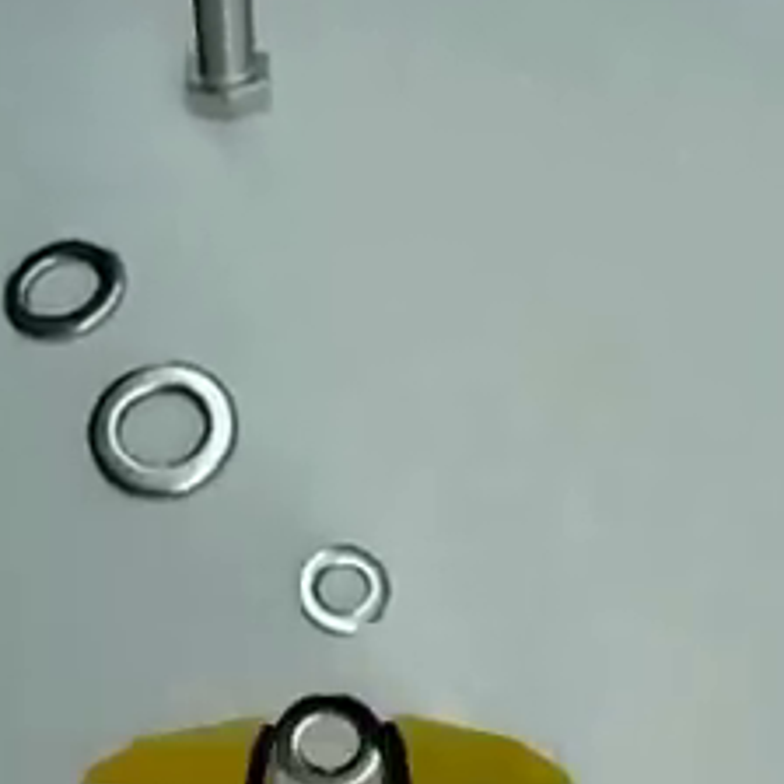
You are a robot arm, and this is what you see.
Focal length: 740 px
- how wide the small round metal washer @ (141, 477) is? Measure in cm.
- 3.6 centimetres
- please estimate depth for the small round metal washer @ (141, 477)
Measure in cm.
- 17.3 centimetres
